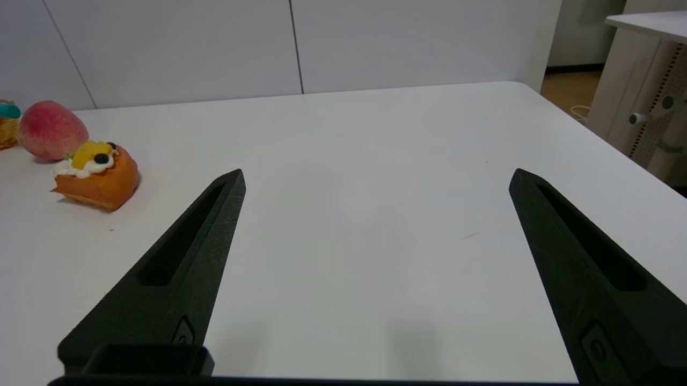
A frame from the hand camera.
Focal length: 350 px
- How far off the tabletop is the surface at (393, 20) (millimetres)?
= 113
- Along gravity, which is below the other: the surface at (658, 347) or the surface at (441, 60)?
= surface at (441, 60)
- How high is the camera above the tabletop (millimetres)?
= 209
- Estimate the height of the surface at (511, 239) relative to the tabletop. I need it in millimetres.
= 0
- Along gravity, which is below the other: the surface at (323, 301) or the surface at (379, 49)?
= surface at (323, 301)
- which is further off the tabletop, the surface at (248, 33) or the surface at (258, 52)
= surface at (248, 33)
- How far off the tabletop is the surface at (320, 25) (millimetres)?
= 113
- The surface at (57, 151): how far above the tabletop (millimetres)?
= 18
